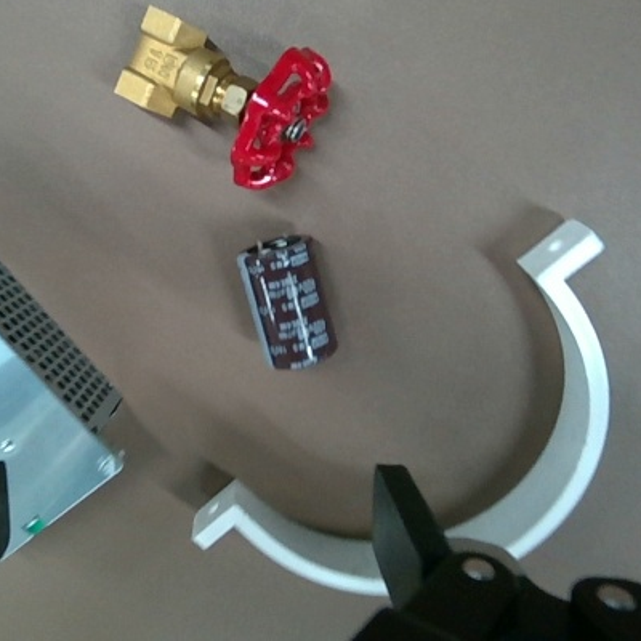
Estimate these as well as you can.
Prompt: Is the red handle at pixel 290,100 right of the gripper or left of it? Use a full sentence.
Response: The red handle at pixel 290,100 is positioned to the gripper's right.

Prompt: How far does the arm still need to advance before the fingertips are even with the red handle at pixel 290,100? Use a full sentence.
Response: Measured along the approach axis, the fingertips are short of the red handle at pixel 290,100 by 4.8 cm.

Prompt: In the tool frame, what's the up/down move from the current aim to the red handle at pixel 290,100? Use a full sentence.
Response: In the eye-in-hand camera, the up/down gap between the gripper's aim and the red handle at pixel 290,100 is 11.2 cm up.

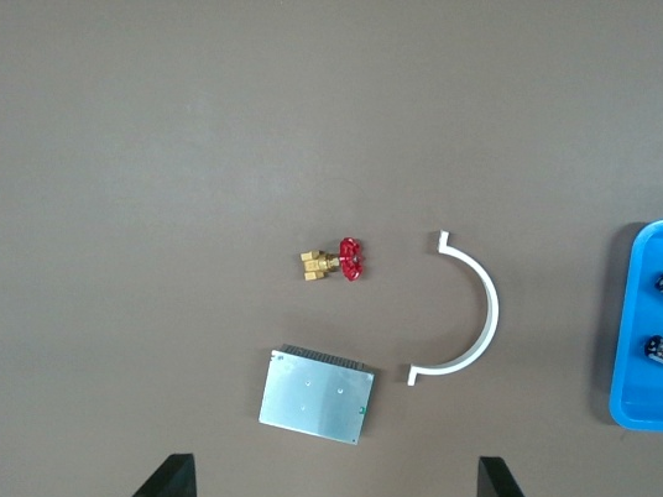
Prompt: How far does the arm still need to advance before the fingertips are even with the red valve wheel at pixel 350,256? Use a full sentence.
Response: Measured along the approach axis, the fingertips are short of the red valve wheel at pixel 350,256 by 41.3 cm.

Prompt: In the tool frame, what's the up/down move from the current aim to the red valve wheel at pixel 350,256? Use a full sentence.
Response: In the eye-in-hand camera, the up/down gap between the gripper's aim and the red valve wheel at pixel 350,256 is 8.0 cm up.

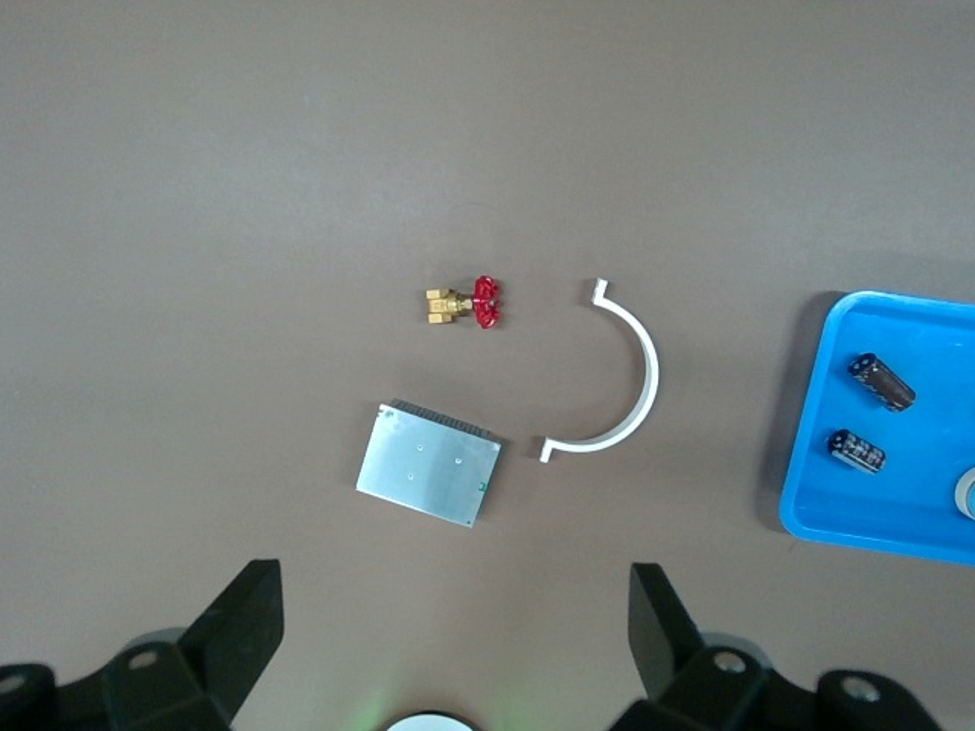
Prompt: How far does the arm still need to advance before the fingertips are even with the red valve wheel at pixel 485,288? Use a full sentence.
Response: Measured along the approach axis, the fingertips are short of the red valve wheel at pixel 485,288 by 42.2 cm.

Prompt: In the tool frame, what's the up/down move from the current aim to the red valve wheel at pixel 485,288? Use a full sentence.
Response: In the eye-in-hand camera, the up/down gap between the gripper's aim and the red valve wheel at pixel 485,288 is 10.7 cm up.

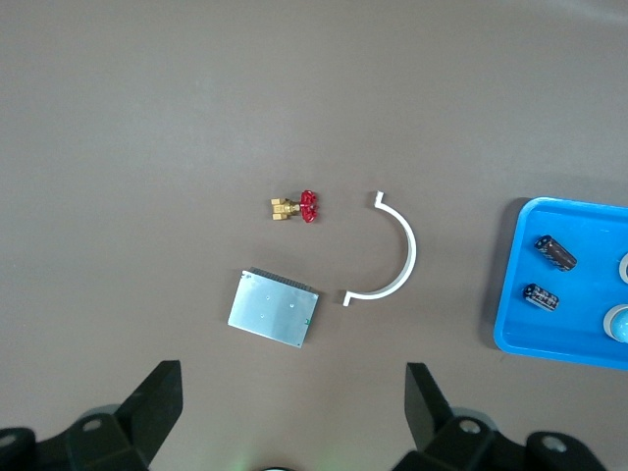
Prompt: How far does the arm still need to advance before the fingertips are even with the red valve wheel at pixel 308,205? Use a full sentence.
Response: Measured along the approach axis, the fingertips are short of the red valve wheel at pixel 308,205 by 44.3 cm.

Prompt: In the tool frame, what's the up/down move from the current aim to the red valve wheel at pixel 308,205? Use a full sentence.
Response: In the eye-in-hand camera, the up/down gap between the gripper's aim and the red valve wheel at pixel 308,205 is 7.7 cm up.

